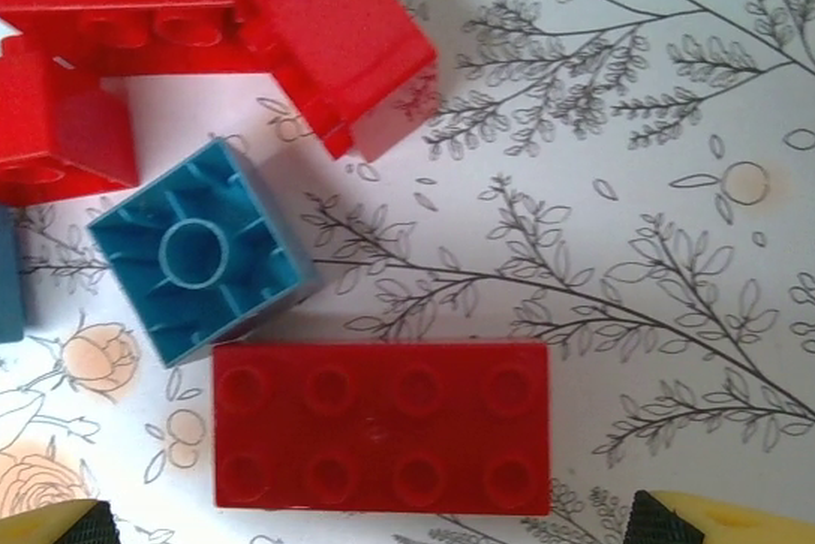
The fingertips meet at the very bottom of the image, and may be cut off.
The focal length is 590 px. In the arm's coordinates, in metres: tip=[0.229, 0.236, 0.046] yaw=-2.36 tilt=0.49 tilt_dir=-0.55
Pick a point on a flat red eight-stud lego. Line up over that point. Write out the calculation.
Flat red eight-stud lego: pixel (379, 423)
Going straight down, the gripper lands at: (381, 496)
Error right in the image ≈ 0.001 m
Error up in the image ≈ 0.013 m
Image right, in the arm's axes = (cos(yaw), sin(yaw)) = (cos(-2.36), sin(-2.36)) = (-0.710, -0.704)
Image up, in the arm's axes = (-sin(yaw), cos(yaw)) = (0.704, -0.710)
Move = error right × image right + error up × image up = 0.001 × (-0.710, -0.704) + 0.013 × (0.704, -0.710) = (0.008, -0.010) m
New position = tip + move = (0.229, 0.236) + (0.008, -0.010) = (0.237, 0.226) m
Length of the move = √(0.008² + (-0.010)²) = 0.013 m
Lined up to begin with (within 0.02 m)? 0.013 < 0.02, so yes
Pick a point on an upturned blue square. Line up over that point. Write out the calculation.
Upturned blue square: pixel (203, 252)
Going straight down, the gripper lands at: (381, 496)
Error right in the image ≈ -0.036 m
Error up in the image ≈ 0.047 m
Image right, in the arm's axes = (cos(yaw), sin(yaw)) = (cos(-2.36), sin(-2.36)) = (-0.710, -0.704)
Image up, in the arm's axes = (-sin(yaw), cos(yaw)) = (0.704, -0.710)
Move = error right × image right + error up × image up = -0.036 × (-0.710, -0.704) + 0.047 × (0.704, -0.710) = (0.059, -0.008) m
New position = tip + move = (0.229, 0.236) + (0.059, -0.008) = (0.288, 0.228) m
Length of the move = √(0.059² + (-0.008)²) = 0.060 m
Lined up to begin with (within 0.02 m)? 0.060 ≥ 0.02, so no
